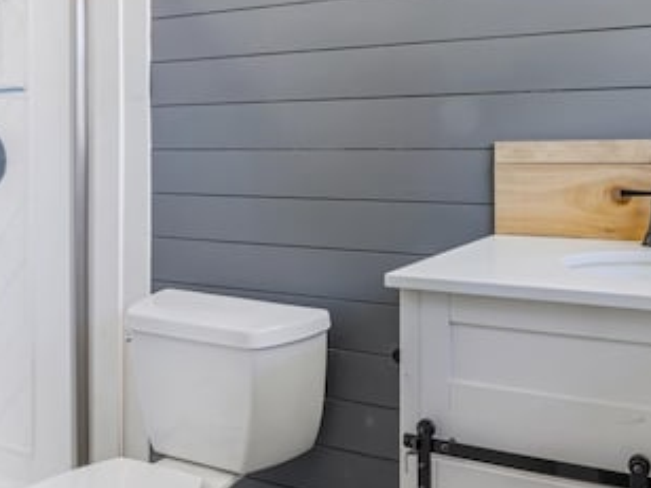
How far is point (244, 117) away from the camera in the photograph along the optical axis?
6.18 ft

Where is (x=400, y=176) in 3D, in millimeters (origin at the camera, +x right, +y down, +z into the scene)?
(183, -164, 1654)

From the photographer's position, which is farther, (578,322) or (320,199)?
(320,199)

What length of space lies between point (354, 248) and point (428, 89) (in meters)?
0.43

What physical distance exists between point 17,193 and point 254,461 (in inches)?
46.9

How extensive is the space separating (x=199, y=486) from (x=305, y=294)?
1.77ft

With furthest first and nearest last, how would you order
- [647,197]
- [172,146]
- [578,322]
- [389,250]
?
[172,146] > [389,250] > [647,197] > [578,322]

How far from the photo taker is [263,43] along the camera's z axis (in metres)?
1.83

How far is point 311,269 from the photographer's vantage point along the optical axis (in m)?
1.81

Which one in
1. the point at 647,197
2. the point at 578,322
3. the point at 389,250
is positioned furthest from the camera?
the point at 389,250

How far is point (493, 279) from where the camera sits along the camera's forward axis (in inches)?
40.4

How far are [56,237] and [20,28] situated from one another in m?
0.64

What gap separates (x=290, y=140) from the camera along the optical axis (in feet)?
5.95

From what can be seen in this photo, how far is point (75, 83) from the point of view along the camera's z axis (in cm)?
211

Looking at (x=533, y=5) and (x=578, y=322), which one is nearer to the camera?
(x=578, y=322)

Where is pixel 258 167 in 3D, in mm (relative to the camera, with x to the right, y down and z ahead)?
(-168, -205, 1873)

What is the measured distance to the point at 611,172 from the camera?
1.37 m

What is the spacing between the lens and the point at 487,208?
154 cm

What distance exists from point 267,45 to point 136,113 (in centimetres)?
47

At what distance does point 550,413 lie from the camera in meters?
1.00

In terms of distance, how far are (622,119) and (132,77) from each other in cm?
137

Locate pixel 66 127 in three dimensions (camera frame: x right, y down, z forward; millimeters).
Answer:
(-738, -345, 2133)

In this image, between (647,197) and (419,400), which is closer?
(419,400)
